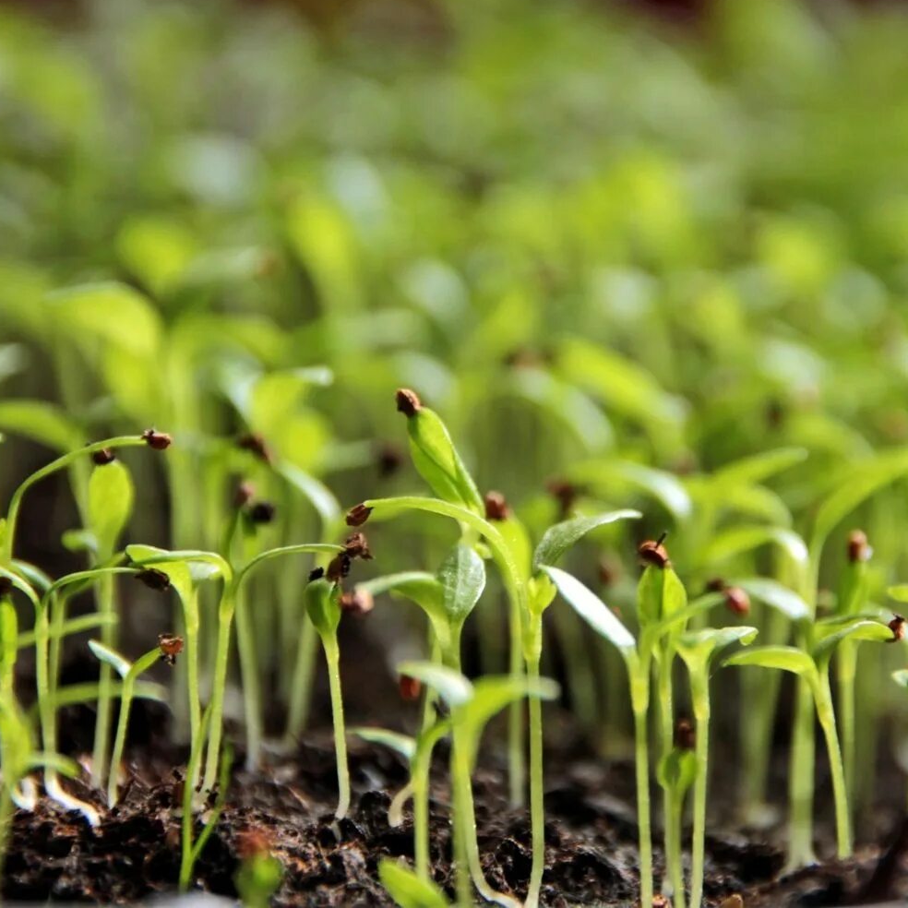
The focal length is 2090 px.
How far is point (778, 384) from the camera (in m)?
0.266
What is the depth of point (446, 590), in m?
0.198
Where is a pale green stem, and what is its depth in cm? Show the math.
Pixel: (801, 782)
Opposite edges: (799, 866), (804, 682)
Apparent size = √((804 − 799)² + (866 − 682)²) = 184 px
Actual size ≈ 2.0 cm
Depth = focal length × actual size ÷ apparent size = 2090 × 2.0 ÷ 184 = 22.7 cm
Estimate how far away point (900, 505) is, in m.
0.257
